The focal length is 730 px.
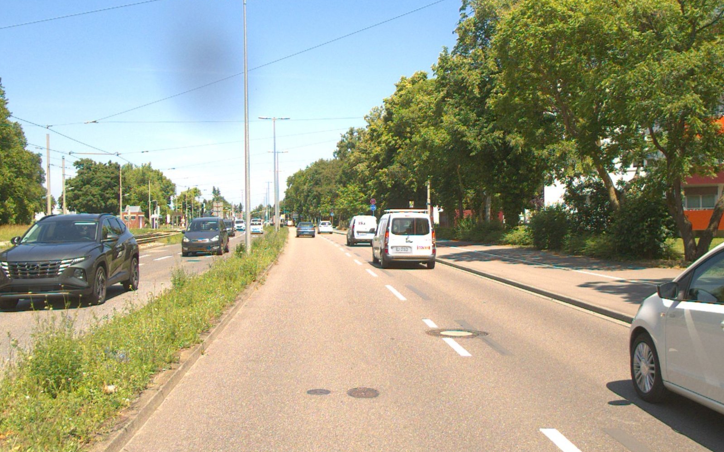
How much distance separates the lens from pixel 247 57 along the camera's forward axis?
24452 millimetres

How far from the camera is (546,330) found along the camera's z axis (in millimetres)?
10376

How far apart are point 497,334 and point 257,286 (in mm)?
7515

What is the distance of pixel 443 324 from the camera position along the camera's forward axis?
35.9ft

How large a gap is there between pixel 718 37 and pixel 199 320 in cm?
1702

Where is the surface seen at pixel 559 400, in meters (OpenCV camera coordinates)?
(1.67, 1.41, 6.25)

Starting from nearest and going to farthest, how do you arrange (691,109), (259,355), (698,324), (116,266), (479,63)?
(698,324)
(259,355)
(116,266)
(691,109)
(479,63)

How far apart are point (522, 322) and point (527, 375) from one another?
13.0ft

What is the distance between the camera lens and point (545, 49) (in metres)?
22.8

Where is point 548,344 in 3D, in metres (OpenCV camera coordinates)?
(2.33, 1.42, 9.24)

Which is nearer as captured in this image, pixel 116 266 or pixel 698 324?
pixel 698 324

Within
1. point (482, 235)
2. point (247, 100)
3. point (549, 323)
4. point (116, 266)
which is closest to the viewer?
point (549, 323)

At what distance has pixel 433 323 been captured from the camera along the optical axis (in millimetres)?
10966

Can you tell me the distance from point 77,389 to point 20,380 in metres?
0.62

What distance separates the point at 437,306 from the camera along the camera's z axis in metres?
13.4

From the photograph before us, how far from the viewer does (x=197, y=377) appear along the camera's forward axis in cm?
709

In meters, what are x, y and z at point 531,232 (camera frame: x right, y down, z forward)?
(7.39, 0.26, 32.18)

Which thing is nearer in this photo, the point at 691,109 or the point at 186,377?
the point at 186,377

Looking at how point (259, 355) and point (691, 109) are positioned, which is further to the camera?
point (691, 109)

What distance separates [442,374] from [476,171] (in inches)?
1421

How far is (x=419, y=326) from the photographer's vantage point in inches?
421

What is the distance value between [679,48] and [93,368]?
61.0ft

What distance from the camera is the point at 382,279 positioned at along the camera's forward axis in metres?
19.5
